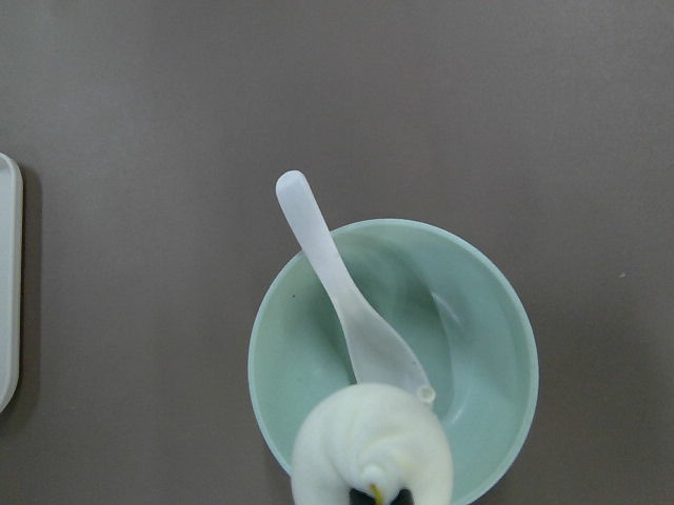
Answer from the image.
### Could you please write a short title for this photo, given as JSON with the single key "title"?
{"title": "Tabletop Scene from Above"}

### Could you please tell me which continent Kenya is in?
Africa

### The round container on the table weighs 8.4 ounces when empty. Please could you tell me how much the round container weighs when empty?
8.4 ounces

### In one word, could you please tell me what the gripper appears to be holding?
Bun

### Which is the more faraway one, the spot at [294, 459] or the spot at [268, 451]?
spot at [268, 451]

### Who's farther from the camera here, the spot at [271, 259] or the spot at [144, 93]?
spot at [144, 93]

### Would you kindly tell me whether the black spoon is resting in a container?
The spoon is white rather than black, and it is resting in a bowl.

### How far is the bun at [370, 442] from me, looking through this camera? [centimeters] Leave out the unit.
15.9

